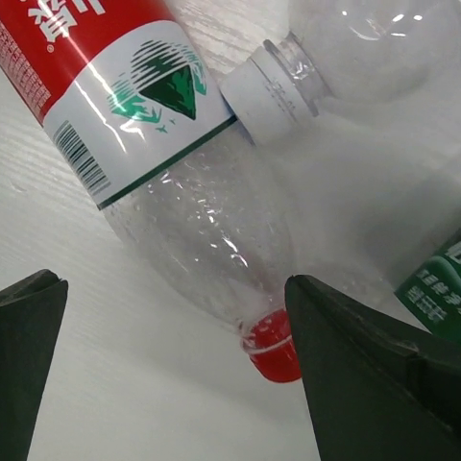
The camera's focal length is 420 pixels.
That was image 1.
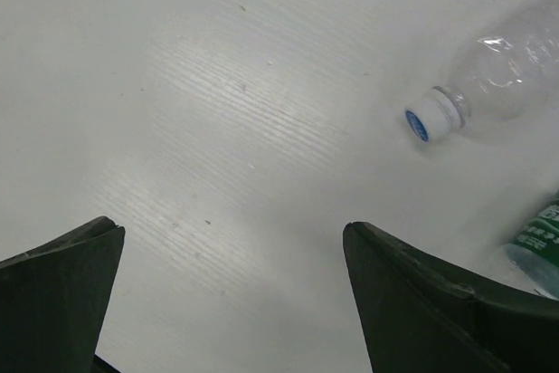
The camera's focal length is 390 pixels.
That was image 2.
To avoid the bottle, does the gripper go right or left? Left
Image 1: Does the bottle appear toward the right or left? Left
